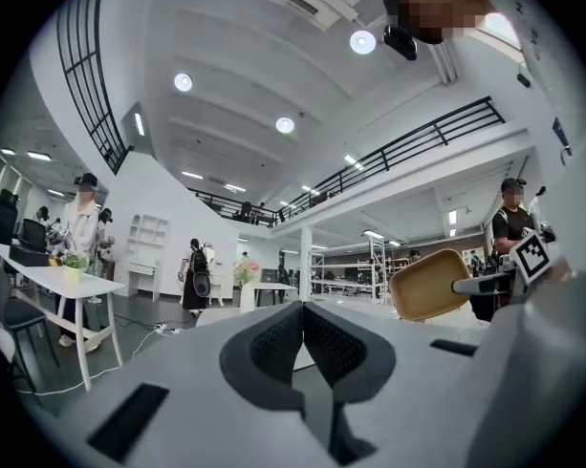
* **Euclidean the container at [428, 285]–pixel [335, 228] (m):** 5.17
* **Euclidean pixel [352, 204]–pixel [203, 153] (m):** 6.84
* **Euclidean pixel [405, 295]–pixel [283, 121] (m):** 4.55
* **Euclidean pixel [414, 191]–pixel [218, 269] (m):** 4.70
